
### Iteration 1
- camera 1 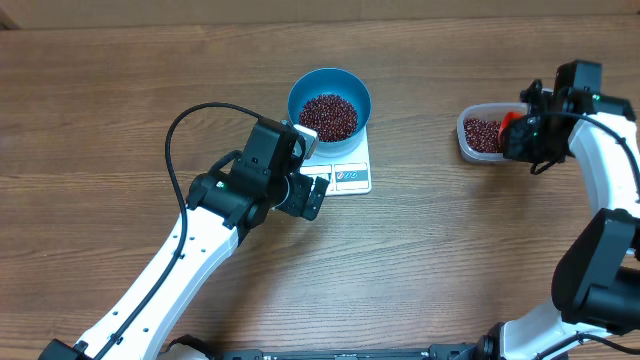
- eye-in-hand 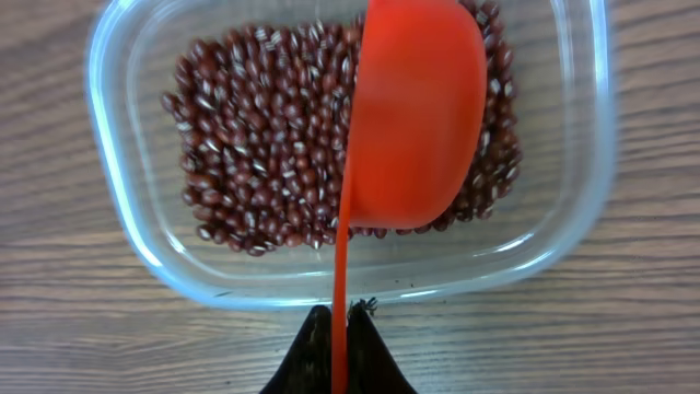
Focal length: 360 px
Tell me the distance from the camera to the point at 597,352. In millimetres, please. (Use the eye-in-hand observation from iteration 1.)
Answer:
184 mm.
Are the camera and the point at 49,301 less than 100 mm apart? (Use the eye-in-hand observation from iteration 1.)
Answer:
No.

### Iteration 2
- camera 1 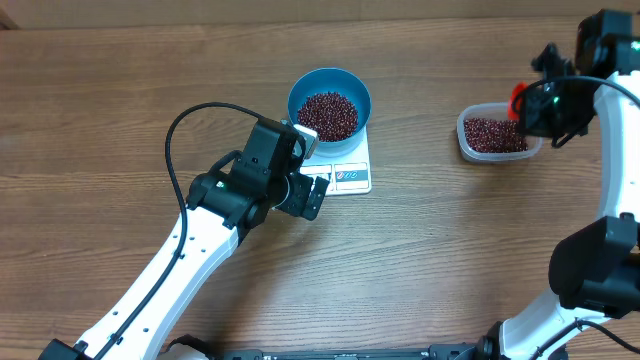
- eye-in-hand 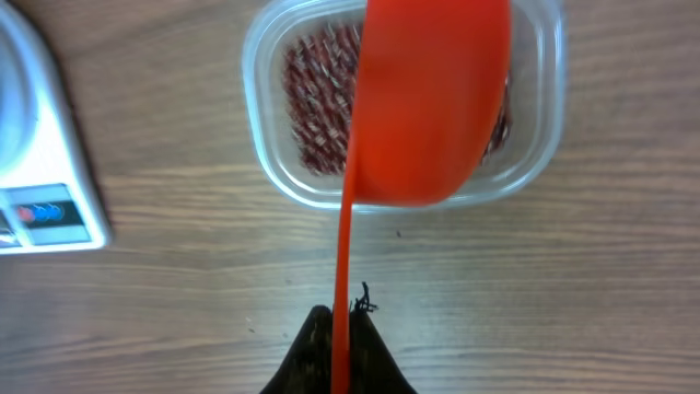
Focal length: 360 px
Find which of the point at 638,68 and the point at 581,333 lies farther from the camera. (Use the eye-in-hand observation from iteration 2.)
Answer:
The point at 581,333.
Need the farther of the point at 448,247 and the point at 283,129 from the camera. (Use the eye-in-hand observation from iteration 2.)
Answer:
The point at 448,247.
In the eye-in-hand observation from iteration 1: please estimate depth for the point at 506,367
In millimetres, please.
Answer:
192 mm.
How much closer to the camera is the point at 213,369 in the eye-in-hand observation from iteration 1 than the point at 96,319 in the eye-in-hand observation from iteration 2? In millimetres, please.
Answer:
130 mm.
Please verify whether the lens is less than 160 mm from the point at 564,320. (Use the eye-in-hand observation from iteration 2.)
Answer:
No.
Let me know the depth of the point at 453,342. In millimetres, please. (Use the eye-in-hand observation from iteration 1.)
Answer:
194 mm.
